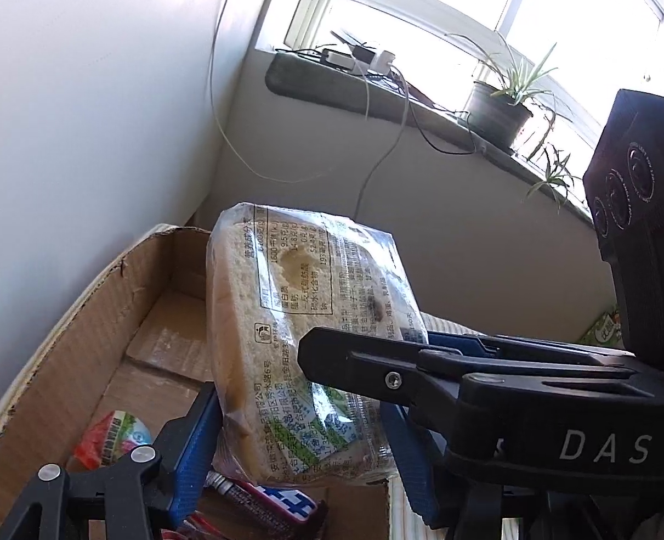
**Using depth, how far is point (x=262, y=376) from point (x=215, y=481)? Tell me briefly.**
The direct distance between point (x=262, y=376) and point (x=215, y=481) works out to 9.2 centimetres.

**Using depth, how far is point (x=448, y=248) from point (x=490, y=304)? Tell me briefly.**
The direct distance between point (x=448, y=248) and point (x=490, y=304) works out to 21.6 centimetres.

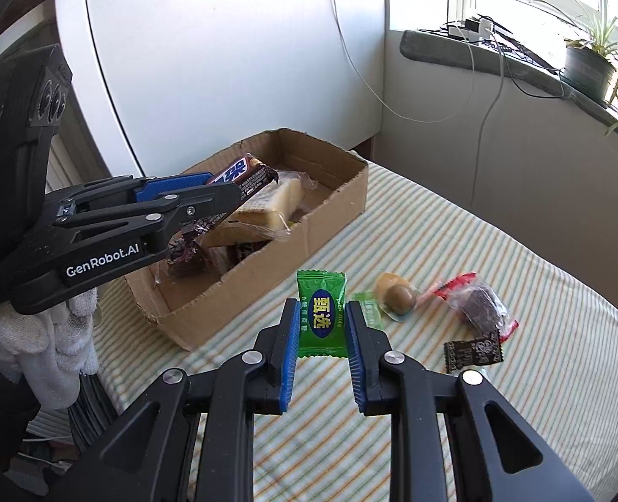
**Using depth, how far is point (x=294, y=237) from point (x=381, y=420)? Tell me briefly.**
The direct distance between point (x=294, y=237) and point (x=381, y=420) works out to 16.4 centimetres.

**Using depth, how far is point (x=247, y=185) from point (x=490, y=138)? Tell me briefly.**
The direct distance between point (x=247, y=185) and point (x=490, y=138) works out to 57.4 centimetres.

